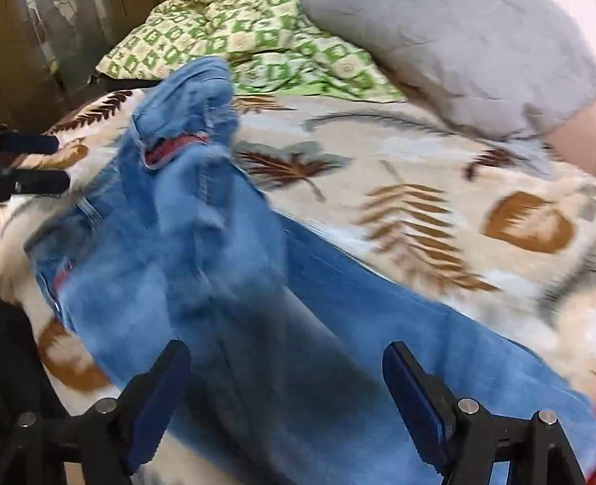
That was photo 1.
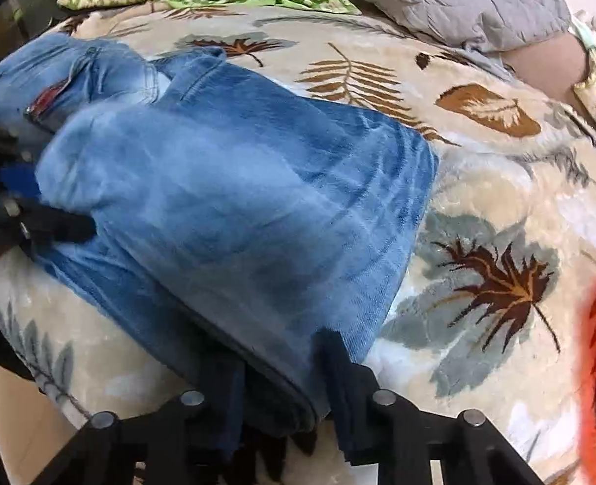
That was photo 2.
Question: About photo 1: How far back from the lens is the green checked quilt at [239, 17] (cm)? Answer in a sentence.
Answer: It's 45.1 centimeters away.

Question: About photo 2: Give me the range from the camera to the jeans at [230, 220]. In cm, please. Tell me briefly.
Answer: Approximately 11.9 centimeters.

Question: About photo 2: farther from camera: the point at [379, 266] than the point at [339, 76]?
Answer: No.

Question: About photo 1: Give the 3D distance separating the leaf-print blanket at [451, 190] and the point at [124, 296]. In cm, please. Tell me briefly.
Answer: About 35.9 centimeters, straight-line.

